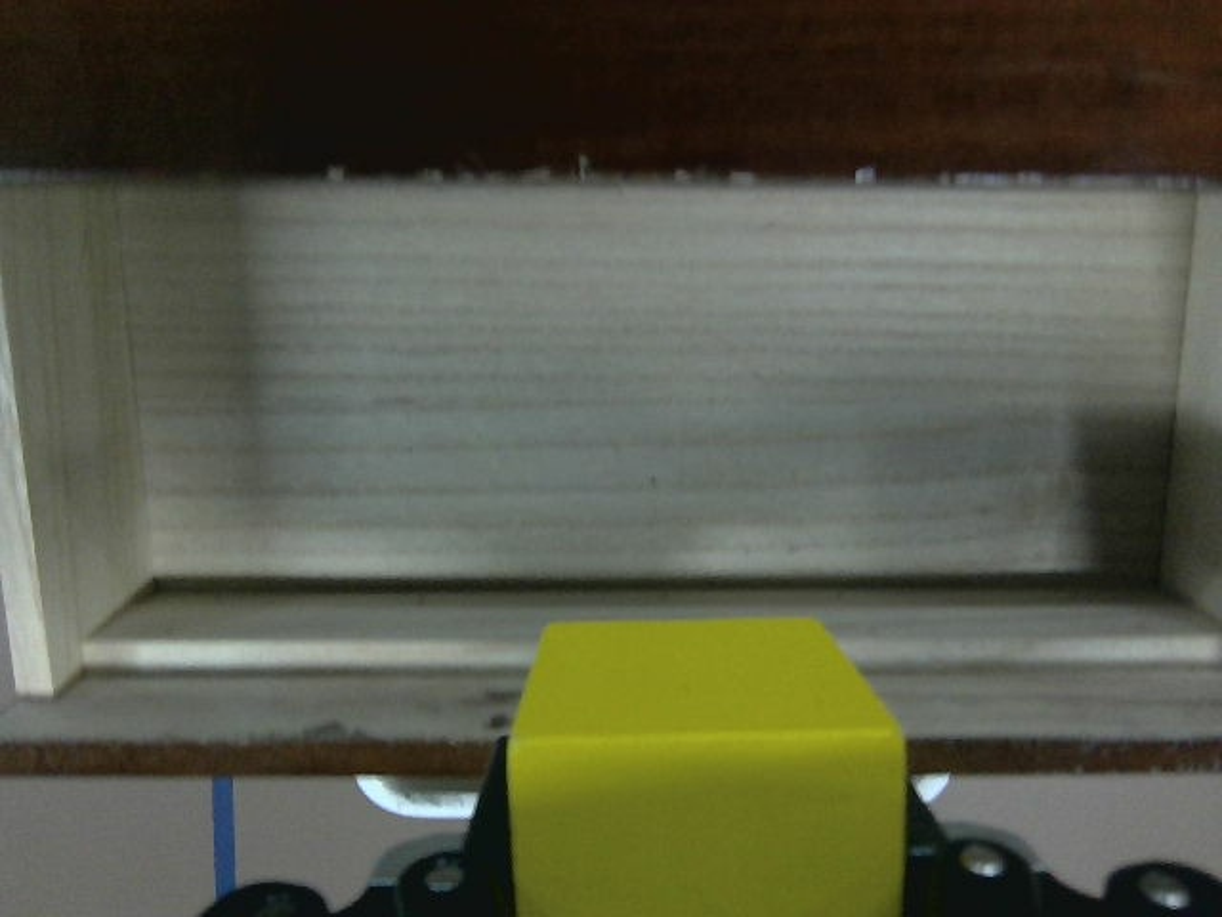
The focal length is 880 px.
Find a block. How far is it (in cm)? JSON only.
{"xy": [707, 768], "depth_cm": 11.8}
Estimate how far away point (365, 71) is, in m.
0.136
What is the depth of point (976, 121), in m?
0.137
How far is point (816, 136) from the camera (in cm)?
13.7
